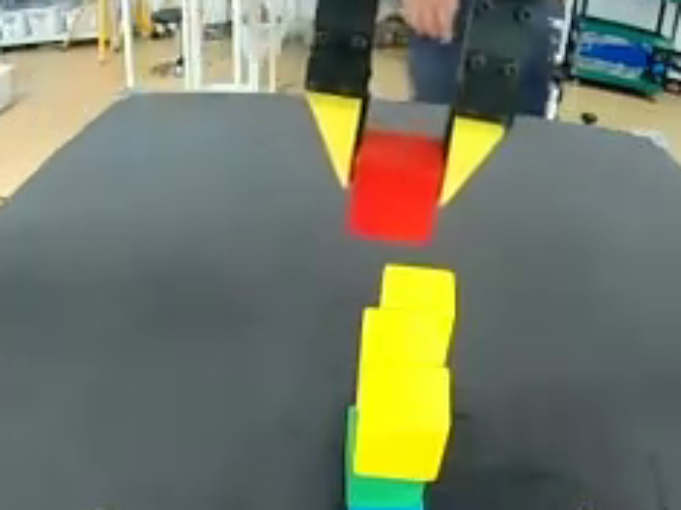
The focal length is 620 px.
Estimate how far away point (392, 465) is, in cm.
20.9
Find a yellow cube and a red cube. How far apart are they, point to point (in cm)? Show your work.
Yellow cube: pixel (404, 404), depth ≈ 20.3 cm
Red cube: pixel (398, 172), depth ≈ 21.5 cm
Offset in the image plane ≈ 8.1 cm
Depth offset = 21.5 - 20.3 = 1.2 cm
Straight-line distance = √(offset in the image plane² + depth offset²) = √(8.1² + 1.2²) = 8.2 cm
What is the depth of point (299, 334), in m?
0.366
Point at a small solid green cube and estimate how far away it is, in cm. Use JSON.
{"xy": [360, 491], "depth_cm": 23.1}
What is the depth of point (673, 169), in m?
0.625
